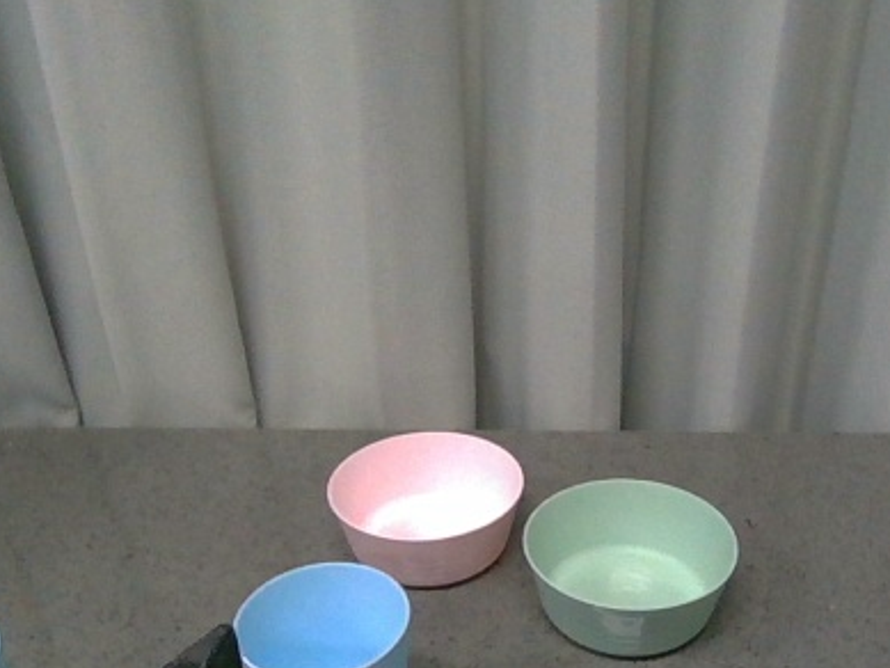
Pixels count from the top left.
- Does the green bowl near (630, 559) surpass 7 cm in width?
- yes
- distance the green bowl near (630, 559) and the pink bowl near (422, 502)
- 14.6 cm
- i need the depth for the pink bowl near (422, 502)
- 60.7 cm
